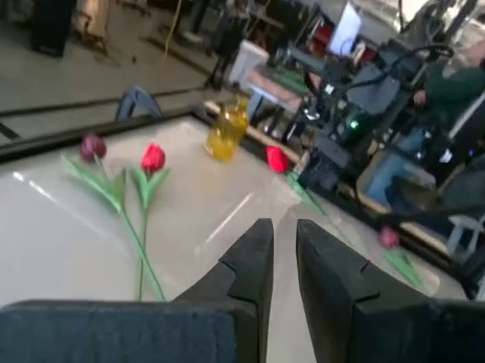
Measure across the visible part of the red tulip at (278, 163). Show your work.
Real span ~ 6.6 cm
Opposite edges: (275, 146), (280, 173)
Apparent span = sqrt((280 - 275)**2 + (173 - 146)**2) = 27 px
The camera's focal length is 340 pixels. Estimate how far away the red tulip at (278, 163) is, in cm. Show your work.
Distance = focal length * real span / apparent span = 340 * 6.6 / 27 = 83.1 cm
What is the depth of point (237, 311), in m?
0.035
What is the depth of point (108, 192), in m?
0.426
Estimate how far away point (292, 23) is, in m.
4.647
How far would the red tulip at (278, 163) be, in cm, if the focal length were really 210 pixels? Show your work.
Distance = focal length * real span / apparent span = 210 * 6.6 / 27 = 51.3 cm
